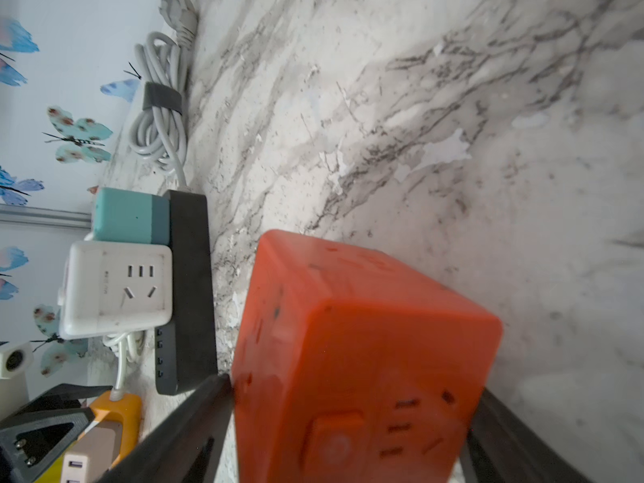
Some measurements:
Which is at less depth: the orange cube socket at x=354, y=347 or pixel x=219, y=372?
The orange cube socket at x=354, y=347, by the look of it.
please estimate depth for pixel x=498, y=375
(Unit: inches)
About 3.7 inches from the camera.
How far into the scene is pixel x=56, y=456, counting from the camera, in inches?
12.2 inches.
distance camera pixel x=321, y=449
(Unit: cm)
Depth: 6.3 centimetres.
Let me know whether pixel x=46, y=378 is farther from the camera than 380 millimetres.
Yes.
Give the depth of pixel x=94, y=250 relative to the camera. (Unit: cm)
It's roughly 18.7 centimetres from the lens.
